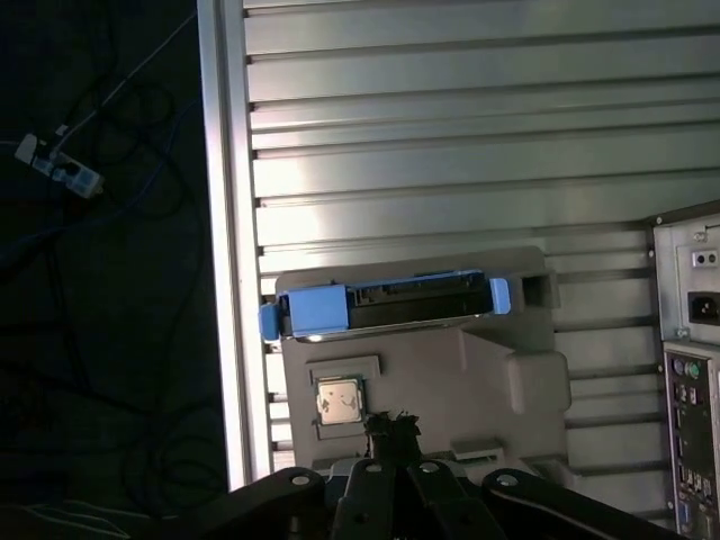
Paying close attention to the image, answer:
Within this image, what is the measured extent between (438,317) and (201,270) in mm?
1074

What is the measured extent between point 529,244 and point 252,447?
27.9cm

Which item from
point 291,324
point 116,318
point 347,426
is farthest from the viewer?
point 116,318

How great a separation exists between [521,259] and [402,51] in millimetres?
197

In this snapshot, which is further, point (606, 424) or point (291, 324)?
point (606, 424)

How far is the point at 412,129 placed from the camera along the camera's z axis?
0.36 meters

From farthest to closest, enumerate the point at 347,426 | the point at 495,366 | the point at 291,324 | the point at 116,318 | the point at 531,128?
the point at 116,318 > the point at 531,128 > the point at 347,426 > the point at 495,366 > the point at 291,324

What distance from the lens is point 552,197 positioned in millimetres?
364

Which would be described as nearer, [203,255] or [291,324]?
[291,324]

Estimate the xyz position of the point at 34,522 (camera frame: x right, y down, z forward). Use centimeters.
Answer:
(-86.2, 65.4, 116.8)

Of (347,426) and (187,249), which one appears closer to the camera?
(347,426)

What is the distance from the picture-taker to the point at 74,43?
118.6cm

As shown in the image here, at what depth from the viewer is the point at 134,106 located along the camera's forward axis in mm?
1185

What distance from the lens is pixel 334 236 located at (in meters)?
0.36

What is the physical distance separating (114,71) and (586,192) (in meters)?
1.27

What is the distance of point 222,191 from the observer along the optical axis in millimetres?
361

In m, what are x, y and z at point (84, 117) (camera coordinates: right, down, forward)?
(-0.737, -0.423, 1.180)

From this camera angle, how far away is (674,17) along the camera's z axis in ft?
1.21

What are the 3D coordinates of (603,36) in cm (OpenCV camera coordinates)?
(20.3, -19.9, 36.7)

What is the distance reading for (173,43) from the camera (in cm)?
119.2

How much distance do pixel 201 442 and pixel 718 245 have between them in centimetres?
118.9

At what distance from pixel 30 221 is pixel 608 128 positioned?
4.363ft

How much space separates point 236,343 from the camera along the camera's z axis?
0.36m
